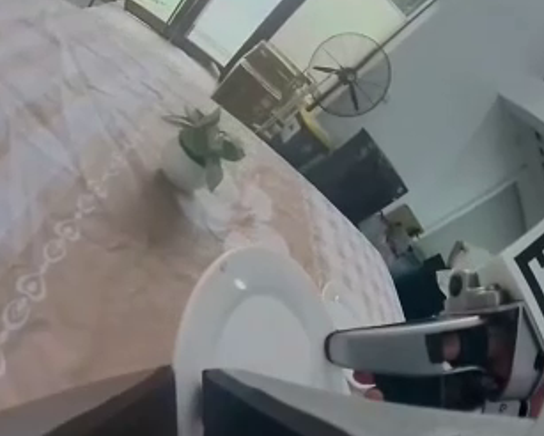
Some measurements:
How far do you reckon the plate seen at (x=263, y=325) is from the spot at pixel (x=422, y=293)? 3.780 metres
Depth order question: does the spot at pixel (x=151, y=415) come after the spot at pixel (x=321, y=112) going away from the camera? No
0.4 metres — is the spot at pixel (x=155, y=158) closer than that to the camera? Yes
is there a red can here No
